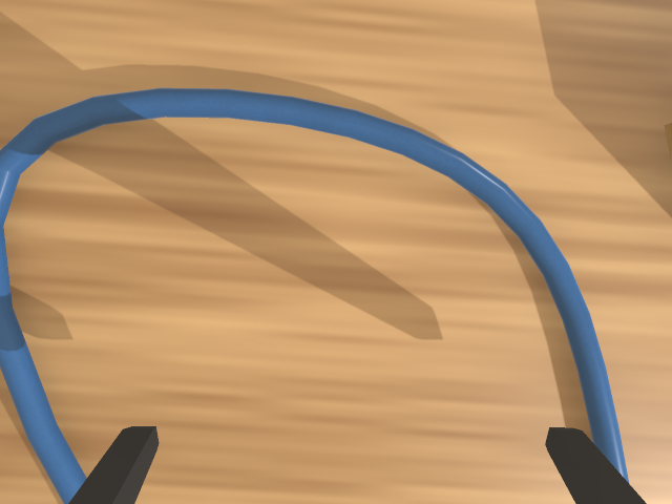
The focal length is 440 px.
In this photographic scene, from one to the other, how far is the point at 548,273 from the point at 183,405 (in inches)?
3.79

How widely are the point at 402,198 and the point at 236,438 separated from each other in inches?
2.91

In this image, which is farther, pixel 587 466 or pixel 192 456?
pixel 192 456

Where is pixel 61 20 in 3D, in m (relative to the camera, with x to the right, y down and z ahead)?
(-0.065, -0.055, 0.103)

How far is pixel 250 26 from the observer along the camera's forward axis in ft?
0.342

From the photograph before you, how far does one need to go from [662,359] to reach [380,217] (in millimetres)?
82

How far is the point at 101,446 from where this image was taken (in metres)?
0.110

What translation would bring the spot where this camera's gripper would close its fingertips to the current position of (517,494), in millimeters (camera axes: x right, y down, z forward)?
(44, 24, 20)

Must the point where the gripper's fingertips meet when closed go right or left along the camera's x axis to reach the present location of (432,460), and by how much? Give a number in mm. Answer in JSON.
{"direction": "right", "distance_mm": 21}

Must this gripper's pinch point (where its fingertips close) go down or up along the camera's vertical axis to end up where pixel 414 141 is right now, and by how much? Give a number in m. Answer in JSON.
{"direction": "up", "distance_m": 0.065}

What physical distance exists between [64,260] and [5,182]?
0.071ft

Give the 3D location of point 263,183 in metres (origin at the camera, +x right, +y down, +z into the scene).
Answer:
(-0.018, -0.017, 0.107)

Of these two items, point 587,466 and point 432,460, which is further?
point 432,460

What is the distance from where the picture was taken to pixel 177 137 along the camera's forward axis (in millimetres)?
106

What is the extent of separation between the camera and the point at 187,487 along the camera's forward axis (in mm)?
112

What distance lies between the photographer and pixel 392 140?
0.332 feet

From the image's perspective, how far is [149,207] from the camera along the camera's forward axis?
0.107 meters

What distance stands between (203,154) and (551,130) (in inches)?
3.39

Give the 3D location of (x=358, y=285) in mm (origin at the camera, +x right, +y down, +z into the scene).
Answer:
(6, 8, 109)

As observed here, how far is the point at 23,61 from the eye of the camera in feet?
0.339

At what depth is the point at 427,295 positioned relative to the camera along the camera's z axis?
0.361 feet

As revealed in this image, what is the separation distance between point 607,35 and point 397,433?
11.2 centimetres

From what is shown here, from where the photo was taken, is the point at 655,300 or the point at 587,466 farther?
the point at 655,300

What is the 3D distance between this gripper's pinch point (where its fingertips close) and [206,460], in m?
0.043

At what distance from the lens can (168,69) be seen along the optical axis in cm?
10.5
